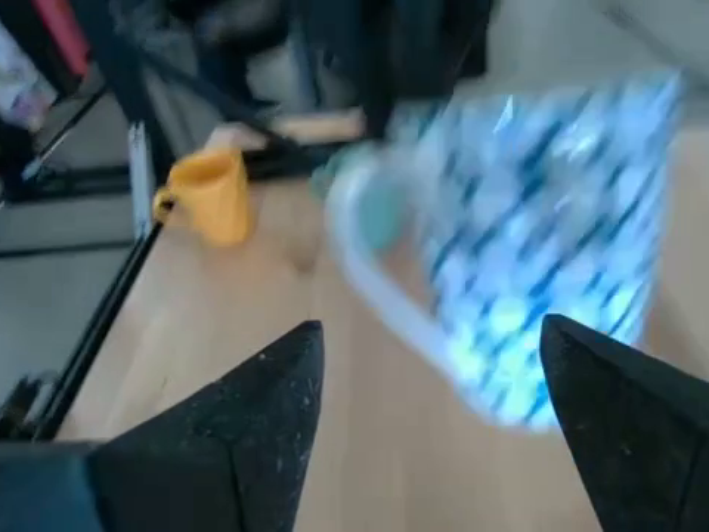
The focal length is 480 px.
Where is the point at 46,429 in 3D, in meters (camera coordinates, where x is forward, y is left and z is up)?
(0.463, 0.286, -0.152)

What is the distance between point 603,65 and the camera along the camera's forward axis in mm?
2590

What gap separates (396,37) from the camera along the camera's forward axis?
16.1cm

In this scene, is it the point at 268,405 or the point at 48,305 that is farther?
the point at 48,305

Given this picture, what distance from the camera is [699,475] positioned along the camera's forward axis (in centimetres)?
5.8

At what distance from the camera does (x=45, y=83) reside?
3263 millimetres

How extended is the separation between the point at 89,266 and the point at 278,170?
0.29m

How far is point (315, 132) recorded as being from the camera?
2.702 ft

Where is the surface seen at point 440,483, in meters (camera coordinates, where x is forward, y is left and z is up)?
(0.374, -0.068, -0.171)

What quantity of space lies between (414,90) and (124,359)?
18.82 inches

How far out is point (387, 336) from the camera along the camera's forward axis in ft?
1.61

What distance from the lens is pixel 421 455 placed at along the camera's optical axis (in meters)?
0.39

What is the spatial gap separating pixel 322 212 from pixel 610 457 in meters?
0.60

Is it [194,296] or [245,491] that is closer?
[245,491]

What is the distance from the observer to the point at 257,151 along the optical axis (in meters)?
0.77

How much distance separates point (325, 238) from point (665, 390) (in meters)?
0.56

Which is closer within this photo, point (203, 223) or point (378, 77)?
point (378, 77)
